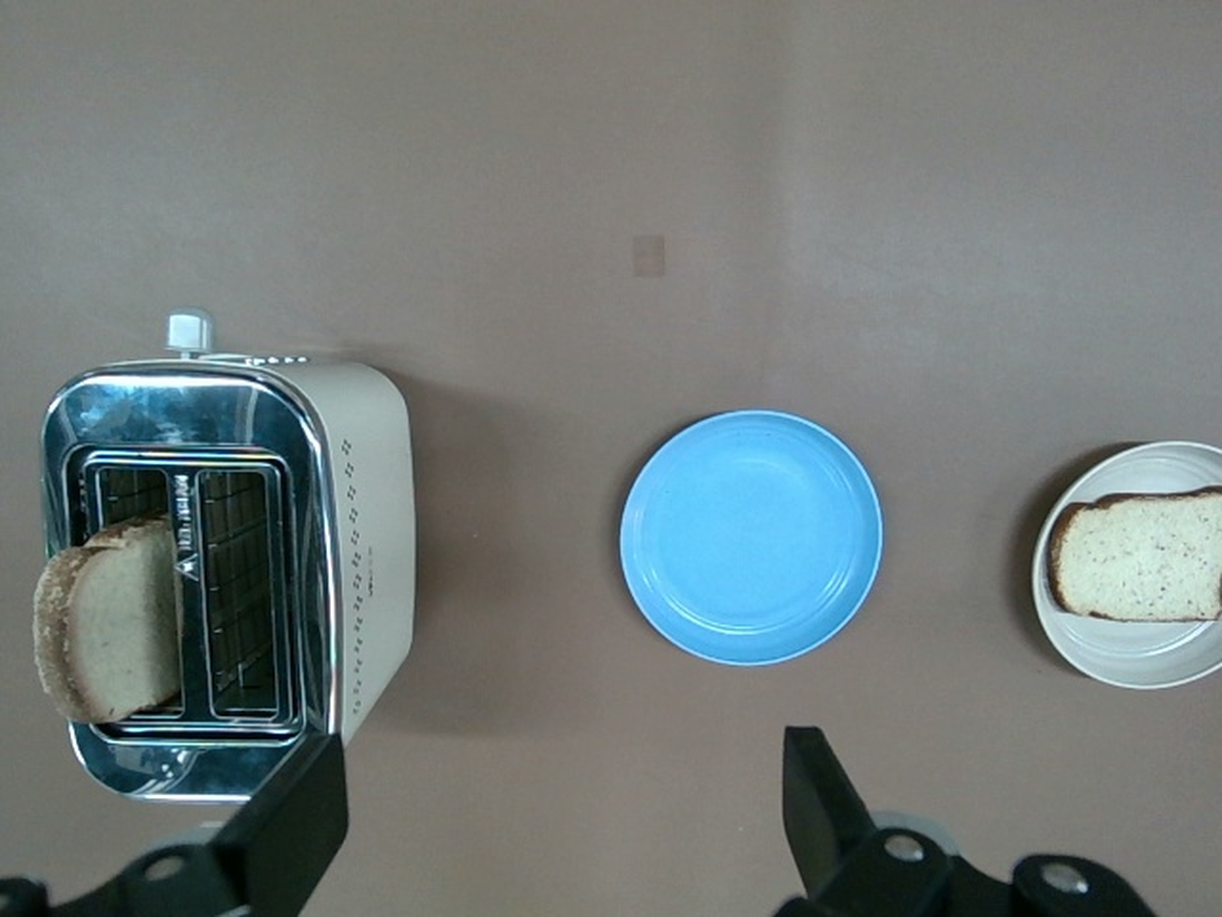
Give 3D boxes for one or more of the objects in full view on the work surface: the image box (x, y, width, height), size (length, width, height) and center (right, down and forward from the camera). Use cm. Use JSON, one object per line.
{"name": "blue plate", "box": [621, 411, 261, 254], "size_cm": [19.3, 19.2, 1.9], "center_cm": [10.6, 6.2, 57.0]}

